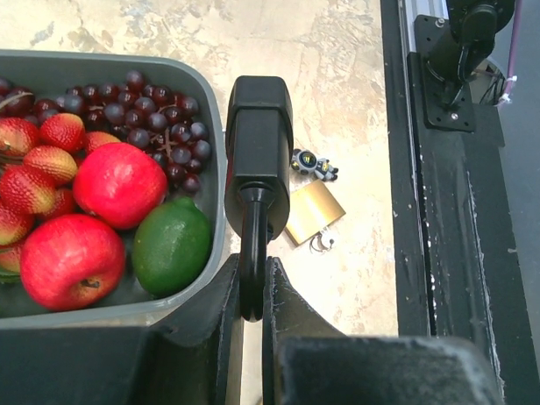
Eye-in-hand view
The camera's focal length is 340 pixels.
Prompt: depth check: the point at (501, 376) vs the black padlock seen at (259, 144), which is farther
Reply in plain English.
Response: Checking the point at (501, 376) against the black padlock seen at (259, 144), the farther from the camera turns out to be the point at (501, 376).

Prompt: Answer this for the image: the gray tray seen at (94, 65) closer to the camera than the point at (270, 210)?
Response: no

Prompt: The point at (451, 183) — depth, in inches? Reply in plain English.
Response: From where the picture was taken, the point at (451, 183) is about 16.6 inches away.

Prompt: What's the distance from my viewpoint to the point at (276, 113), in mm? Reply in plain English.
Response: From the viewpoint of this photo, the point at (276, 113) is 127 millimeters away.

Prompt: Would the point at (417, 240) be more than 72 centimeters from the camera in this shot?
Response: no

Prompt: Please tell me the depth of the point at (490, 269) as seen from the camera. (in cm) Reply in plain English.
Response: The point at (490, 269) appears at a camera distance of 38.4 centimeters.

